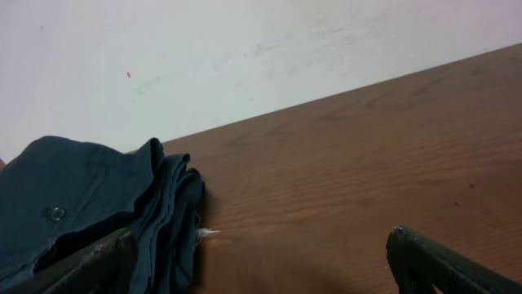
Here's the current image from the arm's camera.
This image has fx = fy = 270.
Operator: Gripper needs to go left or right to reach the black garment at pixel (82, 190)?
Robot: Left.
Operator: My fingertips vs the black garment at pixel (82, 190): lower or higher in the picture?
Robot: Lower.
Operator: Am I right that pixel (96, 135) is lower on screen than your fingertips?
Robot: No.
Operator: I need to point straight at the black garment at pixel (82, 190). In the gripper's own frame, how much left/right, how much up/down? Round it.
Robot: 21 cm to the left, 11 cm down.
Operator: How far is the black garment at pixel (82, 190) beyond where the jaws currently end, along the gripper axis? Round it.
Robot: Approx. 19 cm.
